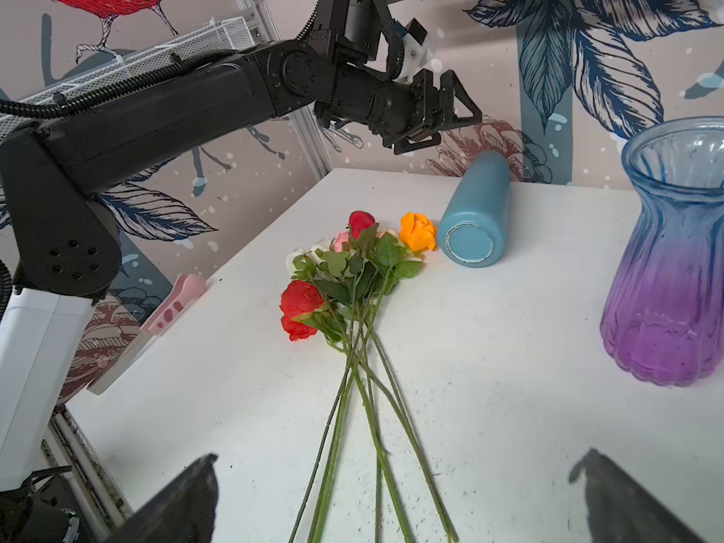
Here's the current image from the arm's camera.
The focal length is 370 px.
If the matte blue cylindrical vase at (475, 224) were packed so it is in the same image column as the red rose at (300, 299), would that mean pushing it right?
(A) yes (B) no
B
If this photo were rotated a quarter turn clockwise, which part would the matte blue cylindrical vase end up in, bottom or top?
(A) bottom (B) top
A
